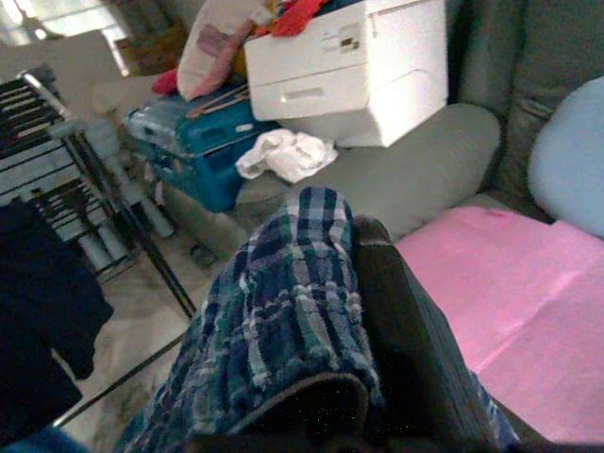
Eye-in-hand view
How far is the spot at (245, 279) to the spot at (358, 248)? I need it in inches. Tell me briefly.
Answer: It's about 0.9 in.
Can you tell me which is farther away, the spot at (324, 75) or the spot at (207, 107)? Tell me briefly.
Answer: The spot at (207, 107) is further.
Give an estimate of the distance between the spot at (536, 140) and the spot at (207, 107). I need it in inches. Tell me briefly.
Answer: ~30.2 in
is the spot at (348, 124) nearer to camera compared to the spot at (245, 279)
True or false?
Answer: false
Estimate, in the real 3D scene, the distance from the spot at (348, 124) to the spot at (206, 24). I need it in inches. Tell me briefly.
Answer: 21.9 in or so.
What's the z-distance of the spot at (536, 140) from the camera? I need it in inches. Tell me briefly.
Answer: 29.6 in or so.
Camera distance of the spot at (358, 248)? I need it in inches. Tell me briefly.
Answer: Its depth is about 3.1 in.
